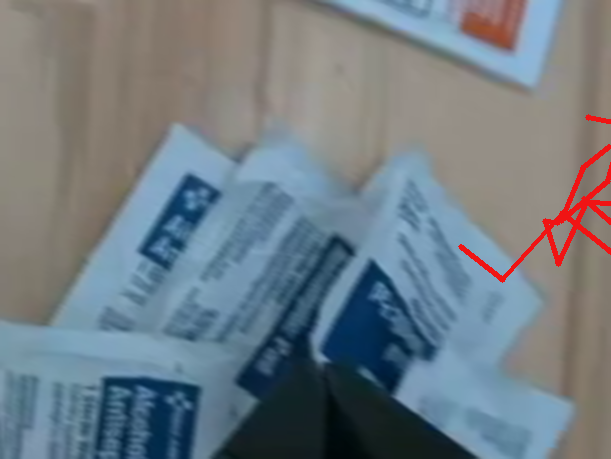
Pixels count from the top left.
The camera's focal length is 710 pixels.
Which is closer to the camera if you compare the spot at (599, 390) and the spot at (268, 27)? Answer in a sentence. The spot at (268, 27) is in front.
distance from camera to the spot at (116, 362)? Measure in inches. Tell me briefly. Maybe 5.1 inches.
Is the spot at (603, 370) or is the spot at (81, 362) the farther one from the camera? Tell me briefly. Farther: the spot at (603, 370)
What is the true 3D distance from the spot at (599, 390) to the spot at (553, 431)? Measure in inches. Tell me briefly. Straight line: 0.6 inches.
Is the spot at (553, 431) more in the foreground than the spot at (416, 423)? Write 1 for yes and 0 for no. 0
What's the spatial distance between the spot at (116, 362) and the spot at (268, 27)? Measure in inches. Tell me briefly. Estimated: 2.9 inches.
